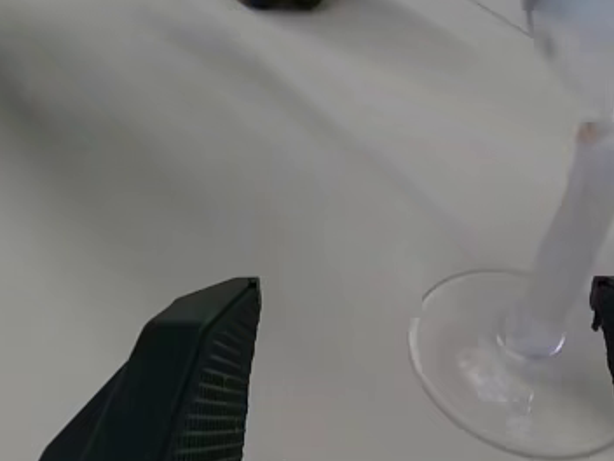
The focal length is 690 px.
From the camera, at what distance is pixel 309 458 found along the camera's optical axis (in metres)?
0.17

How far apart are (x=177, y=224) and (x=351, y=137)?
85 millimetres

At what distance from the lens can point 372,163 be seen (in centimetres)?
26.5

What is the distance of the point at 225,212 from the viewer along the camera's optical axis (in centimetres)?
23.5

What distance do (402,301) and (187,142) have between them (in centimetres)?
10.6

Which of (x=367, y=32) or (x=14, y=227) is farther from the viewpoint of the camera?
(x=367, y=32)

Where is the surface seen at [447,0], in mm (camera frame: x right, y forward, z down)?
(81, 390, -132)

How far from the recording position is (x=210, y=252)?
8.63 inches

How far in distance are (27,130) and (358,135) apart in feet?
0.41

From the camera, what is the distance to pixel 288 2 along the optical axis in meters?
0.35

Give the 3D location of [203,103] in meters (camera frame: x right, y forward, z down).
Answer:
(-0.042, 0.285, -0.051)

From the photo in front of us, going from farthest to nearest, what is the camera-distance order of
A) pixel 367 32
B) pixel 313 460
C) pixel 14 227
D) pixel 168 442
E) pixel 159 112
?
pixel 367 32 > pixel 159 112 > pixel 14 227 > pixel 313 460 > pixel 168 442

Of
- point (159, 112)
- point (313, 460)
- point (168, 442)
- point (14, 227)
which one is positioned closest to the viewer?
point (168, 442)

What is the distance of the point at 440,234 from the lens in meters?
0.24

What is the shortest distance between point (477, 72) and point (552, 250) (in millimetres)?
183

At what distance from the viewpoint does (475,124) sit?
0.29 metres

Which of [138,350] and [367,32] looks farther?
[367,32]

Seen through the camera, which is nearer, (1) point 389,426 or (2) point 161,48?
(1) point 389,426

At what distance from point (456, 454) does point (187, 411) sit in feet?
0.41

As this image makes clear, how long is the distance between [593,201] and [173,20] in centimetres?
24.9

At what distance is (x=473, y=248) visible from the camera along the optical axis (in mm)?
232

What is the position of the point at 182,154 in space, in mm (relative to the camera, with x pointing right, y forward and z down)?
(-45, 257, -28)

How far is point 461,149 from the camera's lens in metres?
0.28
